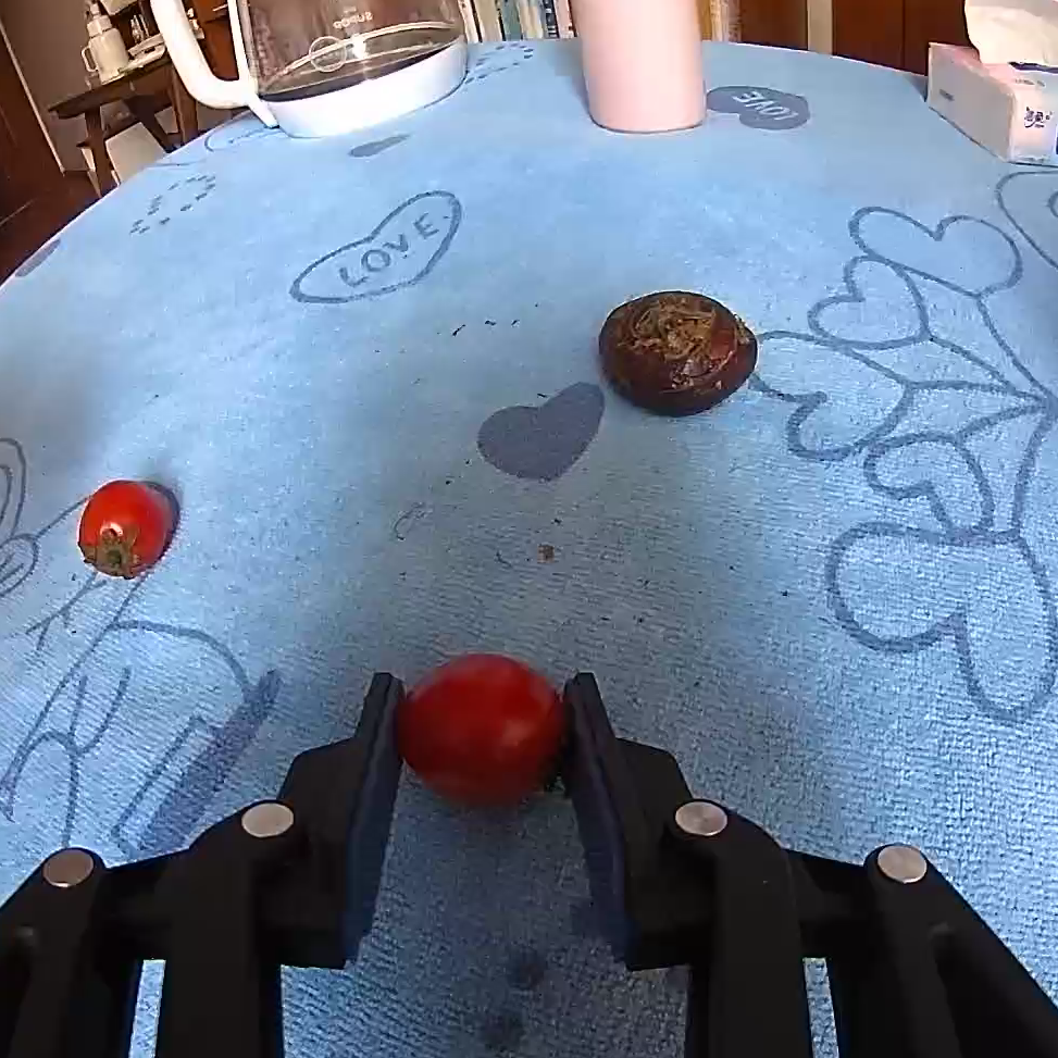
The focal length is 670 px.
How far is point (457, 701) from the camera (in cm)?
10.8
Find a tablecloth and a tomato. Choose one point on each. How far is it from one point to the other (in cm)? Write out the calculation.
Tablecloth: pixel (701, 577), depth ≈ 13.9 cm
Tomato: pixel (480, 730), depth ≈ 10.5 cm
Gap in the image plane ≈ 5.3 cm
Depth gap = 13.9 - 10.5 = 3.4 cm
Distance = √(gap in the image plane² + depth gap²) = √(5.3² + 3.4²) = 6.3 cm
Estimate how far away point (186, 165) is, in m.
0.379
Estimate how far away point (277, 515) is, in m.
0.175
